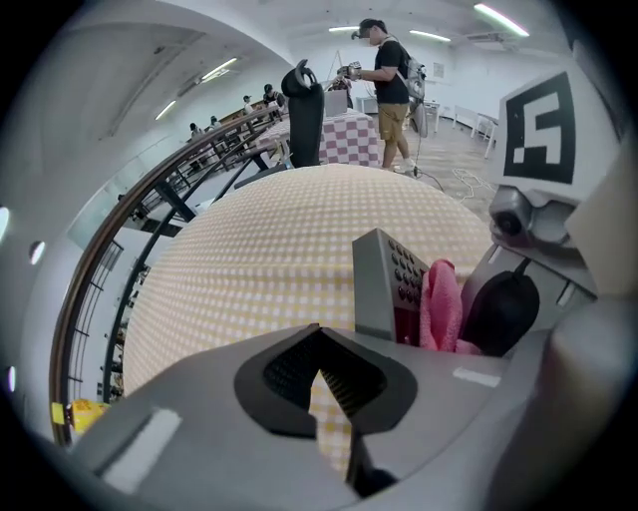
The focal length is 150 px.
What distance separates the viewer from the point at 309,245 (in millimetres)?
269

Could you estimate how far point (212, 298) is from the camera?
0.249m

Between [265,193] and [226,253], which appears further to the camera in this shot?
[265,193]

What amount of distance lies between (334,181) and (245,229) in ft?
0.850

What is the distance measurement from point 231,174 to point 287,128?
9.786ft

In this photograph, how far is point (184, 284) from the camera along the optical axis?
0.286m

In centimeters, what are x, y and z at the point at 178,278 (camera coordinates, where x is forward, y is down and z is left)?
(30.3, 6.6, 35.9)

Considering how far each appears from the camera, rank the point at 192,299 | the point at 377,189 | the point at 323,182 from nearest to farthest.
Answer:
the point at 192,299, the point at 377,189, the point at 323,182

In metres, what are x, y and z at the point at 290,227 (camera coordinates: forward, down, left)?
(0.305, -0.055, 0.058)

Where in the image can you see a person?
(390, 74)

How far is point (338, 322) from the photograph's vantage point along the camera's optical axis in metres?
0.190

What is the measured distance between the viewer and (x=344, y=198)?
0.328m

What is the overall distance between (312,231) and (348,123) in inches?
49.15

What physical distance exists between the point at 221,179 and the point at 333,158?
3.562m

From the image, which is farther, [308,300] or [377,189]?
[377,189]

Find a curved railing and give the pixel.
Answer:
[172,188]

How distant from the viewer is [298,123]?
72.4cm

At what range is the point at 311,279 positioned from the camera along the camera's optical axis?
8.94 inches

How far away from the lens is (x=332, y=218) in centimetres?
29.7
